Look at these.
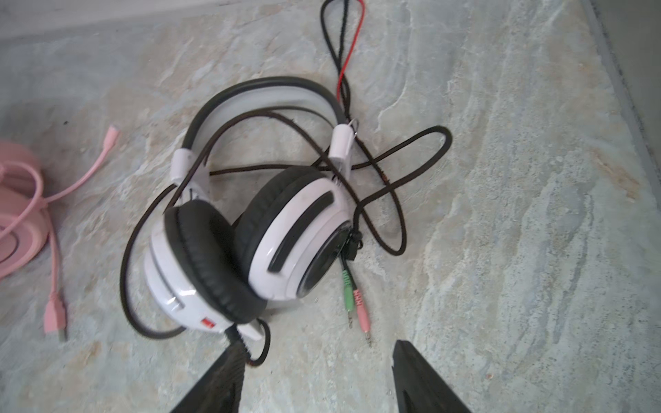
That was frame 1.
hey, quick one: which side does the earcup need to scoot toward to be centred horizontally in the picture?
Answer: right
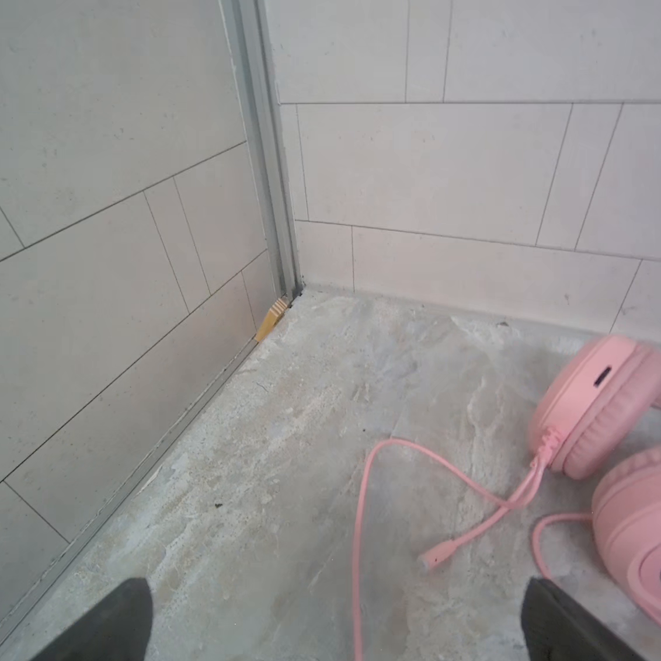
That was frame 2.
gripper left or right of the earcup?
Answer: left
